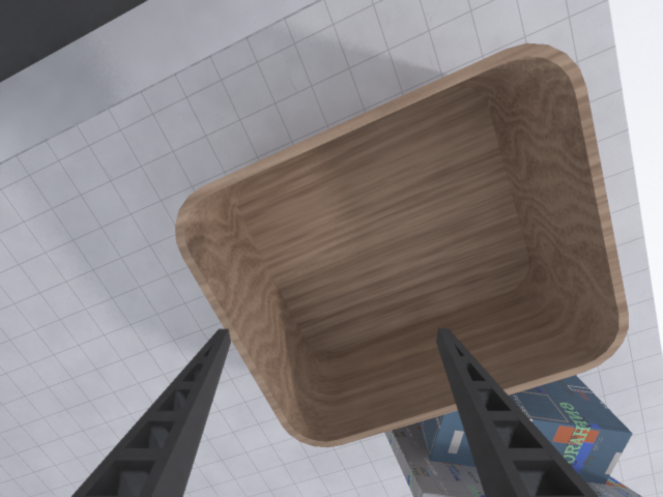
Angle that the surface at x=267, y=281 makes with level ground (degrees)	90 degrees
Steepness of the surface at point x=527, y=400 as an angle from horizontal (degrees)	90 degrees
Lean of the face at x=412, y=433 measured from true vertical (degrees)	26 degrees
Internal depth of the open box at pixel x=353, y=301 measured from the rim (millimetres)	94 mm
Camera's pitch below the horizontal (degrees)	72 degrees
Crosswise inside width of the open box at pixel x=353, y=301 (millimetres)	166 mm
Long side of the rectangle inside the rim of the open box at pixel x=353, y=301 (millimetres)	195 mm
